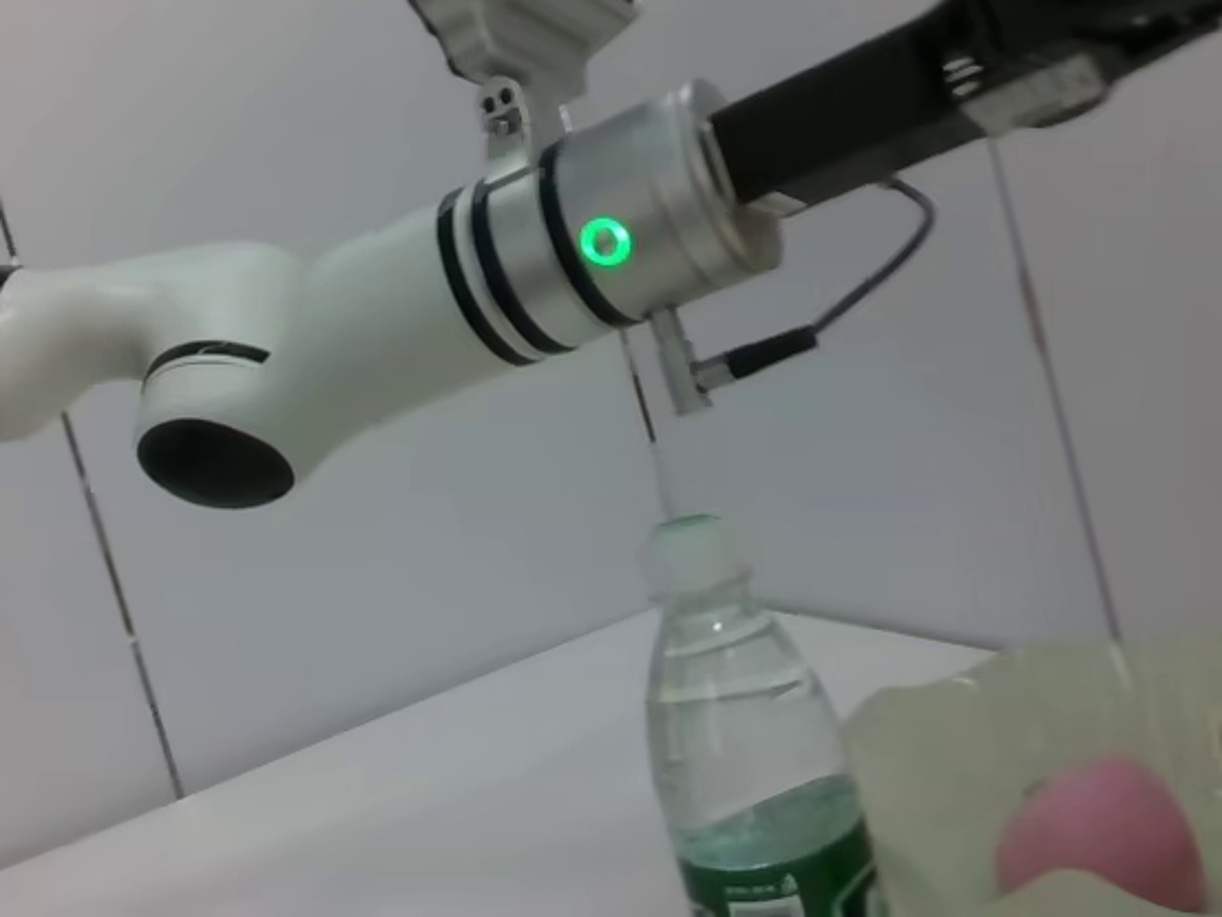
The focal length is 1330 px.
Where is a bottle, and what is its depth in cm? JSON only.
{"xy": [759, 796], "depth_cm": 38.7}
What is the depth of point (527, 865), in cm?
63.3
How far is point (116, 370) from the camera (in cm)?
48.3
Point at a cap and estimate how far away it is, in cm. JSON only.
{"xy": [688, 553], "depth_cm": 39.3}
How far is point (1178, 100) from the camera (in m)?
0.555
